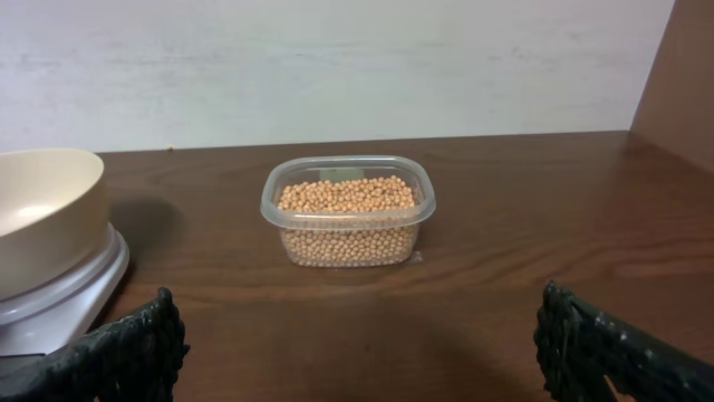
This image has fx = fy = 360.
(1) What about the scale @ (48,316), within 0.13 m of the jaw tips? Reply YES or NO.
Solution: NO.
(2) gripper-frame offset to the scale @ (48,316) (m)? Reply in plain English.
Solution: In the end effector's own frame, reaching the scale @ (48,316) takes a move of 0.236 m left, 0.126 m down and 0.140 m forward.
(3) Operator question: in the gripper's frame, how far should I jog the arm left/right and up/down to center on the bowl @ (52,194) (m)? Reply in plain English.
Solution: To center the bowl @ (52,194) on the tool axis, the gripper moves 0.297 m left and 0.071 m down.
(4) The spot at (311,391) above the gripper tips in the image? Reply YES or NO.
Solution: NO.
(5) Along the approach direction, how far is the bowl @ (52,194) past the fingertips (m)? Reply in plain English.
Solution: Moving straight along its axis, the tool tip reaches the level of the bowl @ (52,194) after 0.247 m.
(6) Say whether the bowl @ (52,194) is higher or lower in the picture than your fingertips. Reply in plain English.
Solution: In the picture, the bowl @ (52,194) appears higher than the fingertips.
